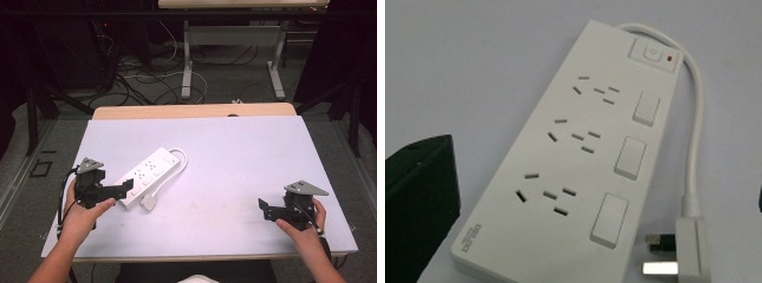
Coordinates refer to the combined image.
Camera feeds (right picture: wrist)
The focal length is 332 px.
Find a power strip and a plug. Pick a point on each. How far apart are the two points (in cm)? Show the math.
Power strip: at (570, 184), depth: about 18.9 cm
Plug: at (680, 255), depth: about 16.9 cm
Difference in the image plane: about 6.7 cm
Depth difference = 18.9 - 16.9 = 2.0 cm
Distance = sqrt(difference in the image plane^2 + depth difference^2) = sqrt(6.7^2 + 2.0^2) = 7.0 cm
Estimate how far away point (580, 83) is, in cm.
23.5
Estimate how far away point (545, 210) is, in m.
0.178
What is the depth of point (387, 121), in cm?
22.3
